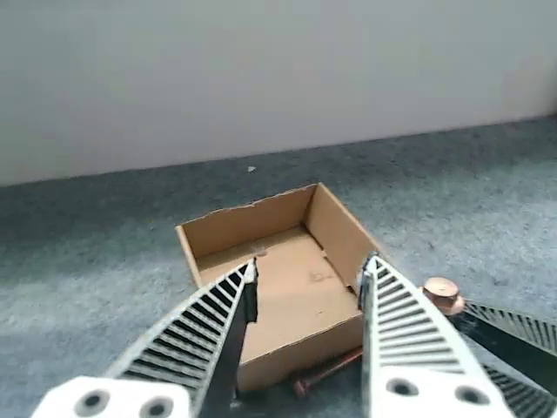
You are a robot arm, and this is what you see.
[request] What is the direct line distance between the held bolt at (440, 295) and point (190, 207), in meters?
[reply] 0.339 m
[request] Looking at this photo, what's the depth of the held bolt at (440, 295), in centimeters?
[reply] 17.1 cm
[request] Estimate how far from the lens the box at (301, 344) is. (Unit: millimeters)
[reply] 277 mm
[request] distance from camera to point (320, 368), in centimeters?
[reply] 30.3 cm
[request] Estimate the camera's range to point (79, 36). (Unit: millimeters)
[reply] 408 mm
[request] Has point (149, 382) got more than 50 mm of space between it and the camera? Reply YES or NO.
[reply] YES
